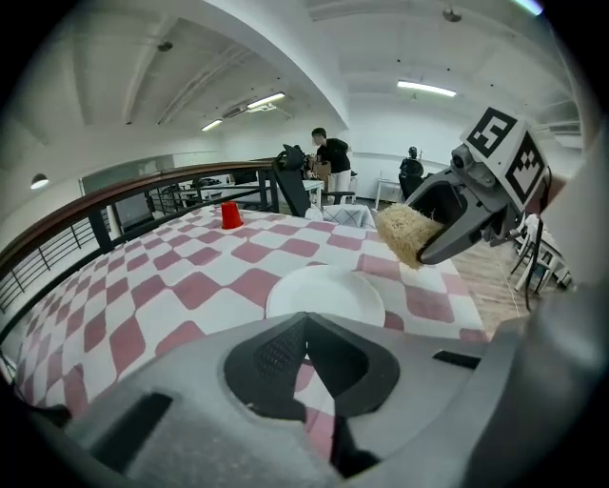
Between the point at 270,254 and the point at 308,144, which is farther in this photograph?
the point at 308,144

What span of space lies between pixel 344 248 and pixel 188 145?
7045 millimetres

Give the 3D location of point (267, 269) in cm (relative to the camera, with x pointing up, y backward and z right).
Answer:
(-5.0, -26.5, -7.0)

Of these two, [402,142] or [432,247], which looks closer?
[432,247]

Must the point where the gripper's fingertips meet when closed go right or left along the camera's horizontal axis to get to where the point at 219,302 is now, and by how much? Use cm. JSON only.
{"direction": "left", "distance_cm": 13.8}

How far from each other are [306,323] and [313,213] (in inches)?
43.31

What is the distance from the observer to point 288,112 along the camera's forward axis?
383.7 centimetres

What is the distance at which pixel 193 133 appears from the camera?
13.186 ft

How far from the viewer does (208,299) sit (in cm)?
19.4

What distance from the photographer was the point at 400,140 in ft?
10.486

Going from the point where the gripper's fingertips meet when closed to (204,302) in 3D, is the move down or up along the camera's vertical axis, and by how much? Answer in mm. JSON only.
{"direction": "down", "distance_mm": 39}

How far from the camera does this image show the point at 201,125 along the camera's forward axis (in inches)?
157.87

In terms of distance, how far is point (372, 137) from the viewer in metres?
3.459

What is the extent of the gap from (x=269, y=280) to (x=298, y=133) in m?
5.368

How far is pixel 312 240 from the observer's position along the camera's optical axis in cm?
36.7

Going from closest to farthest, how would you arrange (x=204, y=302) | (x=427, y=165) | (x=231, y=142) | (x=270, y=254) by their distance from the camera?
(x=204, y=302) → (x=270, y=254) → (x=427, y=165) → (x=231, y=142)

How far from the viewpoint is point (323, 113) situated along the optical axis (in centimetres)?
357.5

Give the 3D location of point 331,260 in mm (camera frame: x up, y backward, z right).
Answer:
(-37, -290, 54)

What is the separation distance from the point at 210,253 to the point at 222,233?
11.0 cm

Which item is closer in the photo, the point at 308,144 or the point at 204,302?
the point at 204,302

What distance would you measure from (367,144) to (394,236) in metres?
4.837

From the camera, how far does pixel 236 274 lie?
0.814 feet

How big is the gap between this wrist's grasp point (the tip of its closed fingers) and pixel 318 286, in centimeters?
11.2

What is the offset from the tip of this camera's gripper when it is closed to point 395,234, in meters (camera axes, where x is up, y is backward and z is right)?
(0.063, -0.058, 0.108)

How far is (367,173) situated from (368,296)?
4.826m

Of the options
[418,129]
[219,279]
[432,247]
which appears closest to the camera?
[432,247]

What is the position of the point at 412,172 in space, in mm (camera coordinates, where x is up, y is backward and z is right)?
(767, -1281, 1179)
